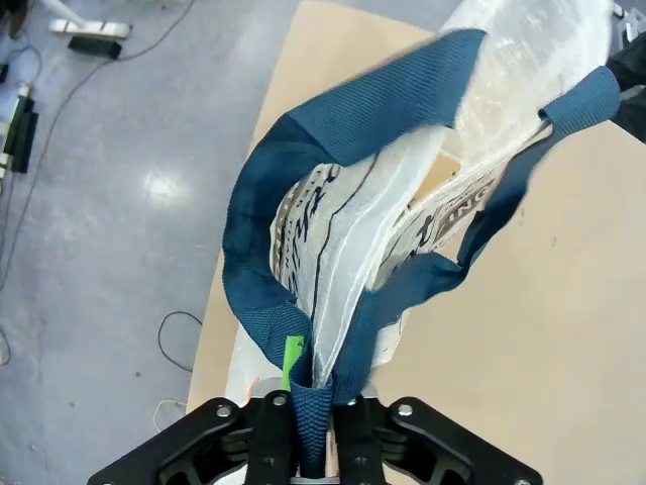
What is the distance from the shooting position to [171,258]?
1.37m

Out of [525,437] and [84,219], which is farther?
[84,219]

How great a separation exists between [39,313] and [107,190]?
734 millimetres

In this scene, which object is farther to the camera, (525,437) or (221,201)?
(221,201)

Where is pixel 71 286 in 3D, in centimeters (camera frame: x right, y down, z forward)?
(-110.3, 16.2, 139.4)

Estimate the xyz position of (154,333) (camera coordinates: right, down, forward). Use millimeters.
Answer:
(-673, 349, 1408)

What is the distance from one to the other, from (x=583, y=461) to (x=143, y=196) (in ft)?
5.20

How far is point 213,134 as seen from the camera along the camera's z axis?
1331 millimetres

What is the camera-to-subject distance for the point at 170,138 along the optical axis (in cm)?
133.1

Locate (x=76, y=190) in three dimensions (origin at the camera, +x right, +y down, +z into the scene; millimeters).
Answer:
(-1051, -263, 1356)

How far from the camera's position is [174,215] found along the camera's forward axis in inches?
53.49

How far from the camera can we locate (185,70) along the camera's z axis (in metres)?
1.30

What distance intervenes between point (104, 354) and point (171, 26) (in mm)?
1472

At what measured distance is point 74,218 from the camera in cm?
136.7

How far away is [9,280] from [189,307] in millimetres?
1066

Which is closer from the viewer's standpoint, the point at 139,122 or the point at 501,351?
the point at 501,351

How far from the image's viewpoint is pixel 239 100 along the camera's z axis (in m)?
1.32

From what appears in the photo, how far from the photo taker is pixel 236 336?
0.42 meters

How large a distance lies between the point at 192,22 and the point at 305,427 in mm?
1645

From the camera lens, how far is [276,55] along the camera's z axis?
1.29 metres

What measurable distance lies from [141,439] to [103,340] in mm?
519
